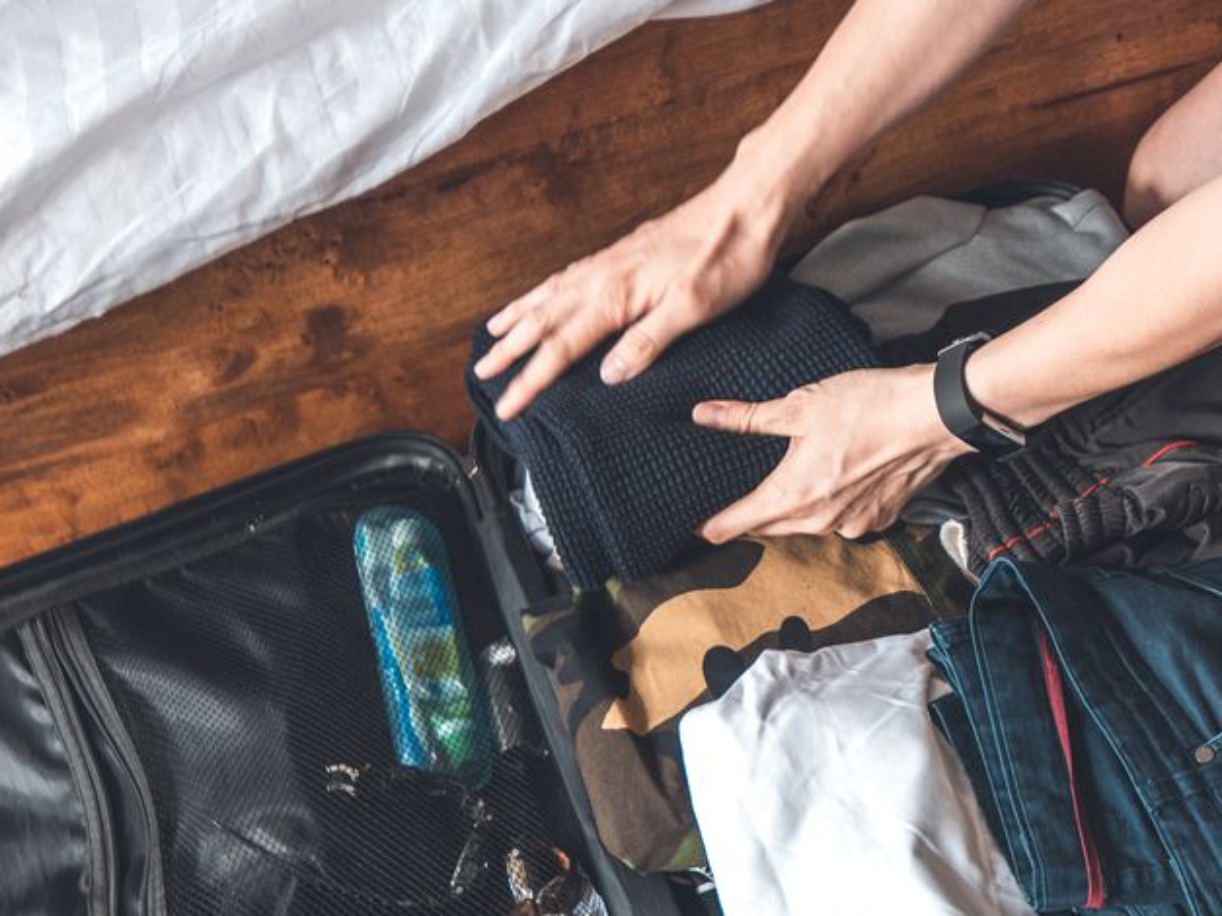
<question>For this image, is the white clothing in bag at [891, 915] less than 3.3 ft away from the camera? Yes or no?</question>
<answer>no</answer>
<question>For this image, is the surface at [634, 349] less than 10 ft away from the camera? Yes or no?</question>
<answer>yes</answer>
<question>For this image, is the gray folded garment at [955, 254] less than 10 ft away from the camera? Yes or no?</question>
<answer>yes</answer>
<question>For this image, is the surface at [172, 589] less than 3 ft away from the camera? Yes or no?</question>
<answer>no</answer>
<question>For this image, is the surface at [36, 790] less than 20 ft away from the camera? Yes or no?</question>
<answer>yes</answer>
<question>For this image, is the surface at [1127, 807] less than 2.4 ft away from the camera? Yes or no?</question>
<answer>no</answer>
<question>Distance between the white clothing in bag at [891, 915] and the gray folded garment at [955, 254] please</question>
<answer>1.6 ft</answer>
